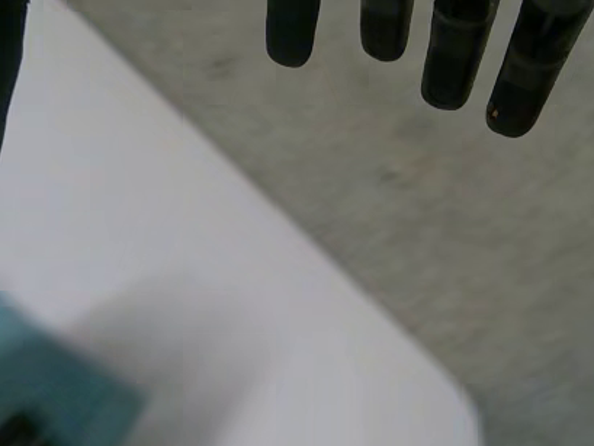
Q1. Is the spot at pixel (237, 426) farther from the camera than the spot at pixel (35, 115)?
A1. no

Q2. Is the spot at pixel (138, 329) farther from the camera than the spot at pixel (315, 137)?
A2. no

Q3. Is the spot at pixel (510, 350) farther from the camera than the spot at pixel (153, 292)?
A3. yes

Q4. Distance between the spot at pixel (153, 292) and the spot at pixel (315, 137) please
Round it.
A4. Measured point to point, the spot at pixel (153, 292) and the spot at pixel (315, 137) are 30 centimetres apart.

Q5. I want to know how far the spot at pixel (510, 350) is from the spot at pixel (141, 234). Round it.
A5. The 3D distance between the spot at pixel (510, 350) and the spot at pixel (141, 234) comes to 42 centimetres.

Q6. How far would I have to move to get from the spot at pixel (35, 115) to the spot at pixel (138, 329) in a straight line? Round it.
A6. A string stretched from the spot at pixel (35, 115) to the spot at pixel (138, 329) would measure 19 centimetres.

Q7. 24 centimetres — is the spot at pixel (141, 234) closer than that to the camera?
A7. no

